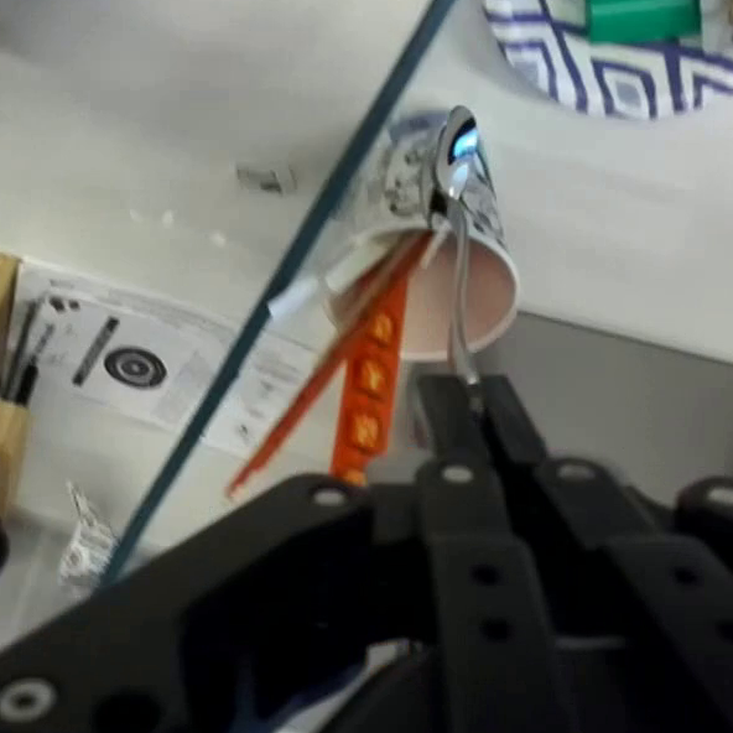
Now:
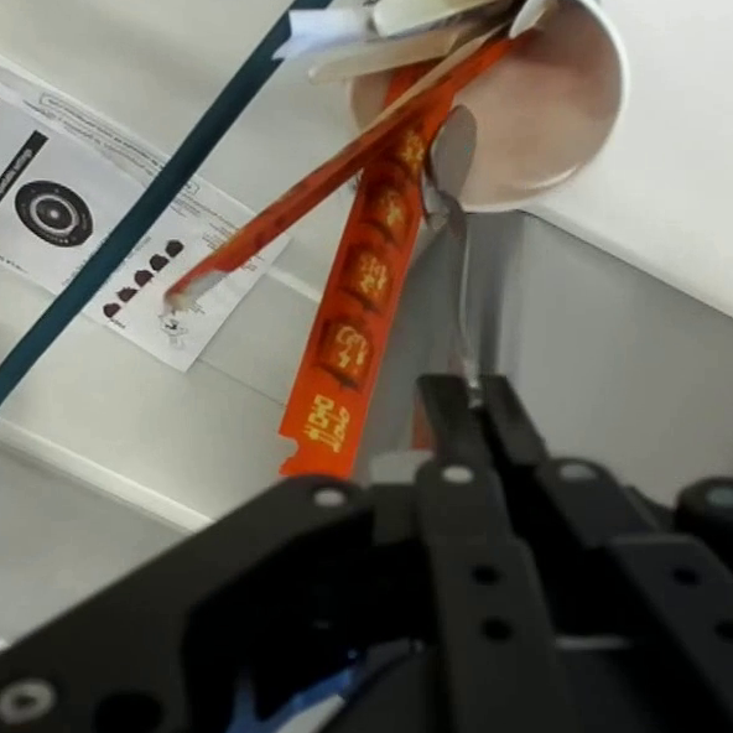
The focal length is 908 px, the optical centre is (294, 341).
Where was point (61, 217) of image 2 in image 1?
[141, 369]
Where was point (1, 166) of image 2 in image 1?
[89, 342]
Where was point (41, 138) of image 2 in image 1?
[115, 320]
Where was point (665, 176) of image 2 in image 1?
[598, 266]
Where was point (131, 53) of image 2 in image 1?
[170, 251]
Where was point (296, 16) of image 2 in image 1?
[271, 301]
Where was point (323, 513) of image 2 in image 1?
on the gripper
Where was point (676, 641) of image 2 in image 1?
on the gripper
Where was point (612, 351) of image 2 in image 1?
[581, 410]
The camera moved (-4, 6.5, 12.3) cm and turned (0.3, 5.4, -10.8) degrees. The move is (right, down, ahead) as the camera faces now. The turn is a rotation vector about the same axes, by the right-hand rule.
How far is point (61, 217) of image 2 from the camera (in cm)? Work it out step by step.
Same point in image 1: (141, 369)
Lens distortion: small
With the camera's turn undone = (141, 369) rotated by (-0.3, -5.4, 10.8) degrees = (49, 336)
Parallax in y = 336 - 217 = 119 px
Pixels from centre = 336 - 341 = -5 px
Depth = (focal length · move down - pixels from centre · move ahead) / parallax = (908 · 6.5 - (-5) · 12.3) / 119 = (5902 - (-61.5)) / 119 = 5963.5 / 119 = 50.1 cm
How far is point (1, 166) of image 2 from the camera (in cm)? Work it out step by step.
Same point in image 1: (89, 342)
Lens distortion: small
With the camera's turn undone = (89, 342) rotated by (-0.3, -5.4, 10.8) degrees = (0, 299)
Parallax in y = 299 - 166 = 133 px
Pixels from centre = 299 - 341 = -42 px
Depth = (focal length · move down - pixels from centre · move ahead) / parallax = (908 · 6.5 - (-42) · 12.3) / 133 = (5902 - (-516.6)) / 133 = 6418.6 / 133 = 48.3 cm
